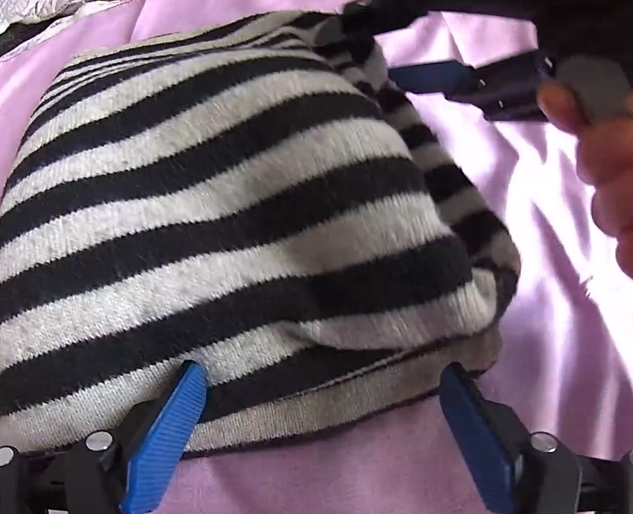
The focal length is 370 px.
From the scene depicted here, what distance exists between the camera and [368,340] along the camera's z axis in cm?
12.2

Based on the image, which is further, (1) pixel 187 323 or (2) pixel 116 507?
(1) pixel 187 323

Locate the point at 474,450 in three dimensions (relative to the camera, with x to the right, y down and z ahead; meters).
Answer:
(0.040, 0.049, 0.079)

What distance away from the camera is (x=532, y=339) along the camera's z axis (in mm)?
149

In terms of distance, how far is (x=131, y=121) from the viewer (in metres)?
0.141

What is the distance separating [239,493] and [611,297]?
0.214 metres

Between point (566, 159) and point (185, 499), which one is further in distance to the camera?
point (566, 159)

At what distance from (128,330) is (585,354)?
19.9cm

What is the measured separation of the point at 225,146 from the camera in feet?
0.448

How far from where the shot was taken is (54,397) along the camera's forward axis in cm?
8.8

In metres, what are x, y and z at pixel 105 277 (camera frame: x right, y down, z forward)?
(-0.070, 0.006, 0.108)

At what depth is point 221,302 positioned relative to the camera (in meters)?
0.117

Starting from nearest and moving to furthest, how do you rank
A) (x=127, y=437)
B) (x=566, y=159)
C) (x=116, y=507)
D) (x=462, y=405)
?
(x=116, y=507), (x=127, y=437), (x=462, y=405), (x=566, y=159)

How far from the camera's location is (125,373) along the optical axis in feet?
0.328

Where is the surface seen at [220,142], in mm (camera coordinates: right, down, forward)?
(-38, -45, 137)

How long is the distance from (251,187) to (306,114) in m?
0.034

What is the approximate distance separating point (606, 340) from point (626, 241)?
0.302ft

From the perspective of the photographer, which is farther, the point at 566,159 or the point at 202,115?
the point at 566,159

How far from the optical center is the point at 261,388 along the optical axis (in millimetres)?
121

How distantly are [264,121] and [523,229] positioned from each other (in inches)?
5.76

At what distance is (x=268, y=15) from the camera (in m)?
0.183

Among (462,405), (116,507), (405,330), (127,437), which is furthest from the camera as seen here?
(405,330)

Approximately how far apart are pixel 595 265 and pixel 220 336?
0.203 metres
